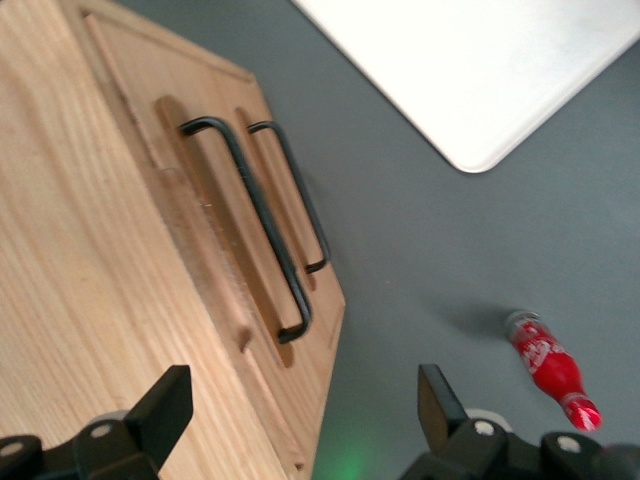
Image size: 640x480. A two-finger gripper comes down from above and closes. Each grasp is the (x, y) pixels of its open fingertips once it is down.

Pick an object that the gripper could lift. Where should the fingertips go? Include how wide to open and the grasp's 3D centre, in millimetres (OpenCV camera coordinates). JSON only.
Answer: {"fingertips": [[539, 399], [613, 405]], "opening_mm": 71, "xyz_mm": [265, 171, 402]}

